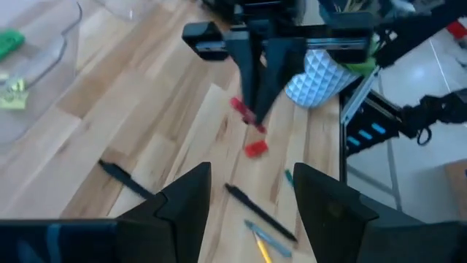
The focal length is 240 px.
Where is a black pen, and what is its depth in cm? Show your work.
Position in the image: (236, 192)
Endpoints: (225, 183), (295, 241)
Apparent size = sqrt((295 - 225)^2 + (241 - 183)^2) = 91 px
Real size ≈ 14.5 cm
Distance from the camera = focal length * real size / apparent size = 240 * 14.5 / 91 = 38.2 cm
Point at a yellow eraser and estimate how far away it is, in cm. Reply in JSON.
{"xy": [13, 99], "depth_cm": 28.5}
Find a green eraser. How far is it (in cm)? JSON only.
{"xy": [15, 36], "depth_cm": 30.9}
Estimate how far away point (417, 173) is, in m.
2.311
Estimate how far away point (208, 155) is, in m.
0.373
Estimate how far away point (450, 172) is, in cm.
258.7
